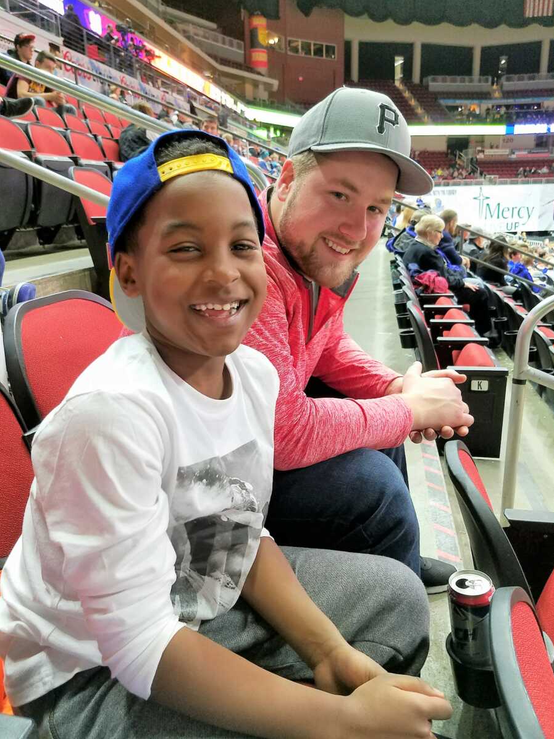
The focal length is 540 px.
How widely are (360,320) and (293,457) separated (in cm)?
331

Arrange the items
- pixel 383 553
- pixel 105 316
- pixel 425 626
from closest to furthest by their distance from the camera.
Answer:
1. pixel 425 626
2. pixel 383 553
3. pixel 105 316

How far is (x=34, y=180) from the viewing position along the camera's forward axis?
281 centimetres

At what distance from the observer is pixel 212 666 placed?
58 cm

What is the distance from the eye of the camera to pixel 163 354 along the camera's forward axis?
0.69 m

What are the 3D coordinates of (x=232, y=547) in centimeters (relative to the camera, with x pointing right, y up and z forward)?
(-6, -24, 72)

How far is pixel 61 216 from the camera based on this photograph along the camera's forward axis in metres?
3.18

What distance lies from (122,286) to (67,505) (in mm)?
279

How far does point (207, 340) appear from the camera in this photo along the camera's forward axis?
66 cm

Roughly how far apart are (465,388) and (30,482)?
2100 millimetres

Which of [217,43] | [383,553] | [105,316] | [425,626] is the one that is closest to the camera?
[425,626]

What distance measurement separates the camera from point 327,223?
102 cm

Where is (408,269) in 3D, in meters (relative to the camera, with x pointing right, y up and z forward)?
(1.04, 0.79, 4.25)

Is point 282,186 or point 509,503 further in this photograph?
point 509,503

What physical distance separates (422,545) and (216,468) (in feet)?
3.16

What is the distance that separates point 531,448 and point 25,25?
10.7m

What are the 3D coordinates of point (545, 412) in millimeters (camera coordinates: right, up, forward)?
(1713, -274, 3419)

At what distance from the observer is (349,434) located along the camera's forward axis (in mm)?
976

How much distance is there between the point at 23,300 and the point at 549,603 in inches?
48.7

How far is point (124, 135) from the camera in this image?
4.11 m

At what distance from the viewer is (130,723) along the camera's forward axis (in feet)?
1.94

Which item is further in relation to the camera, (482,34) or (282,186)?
(482,34)

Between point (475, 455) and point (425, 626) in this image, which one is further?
point (475, 455)
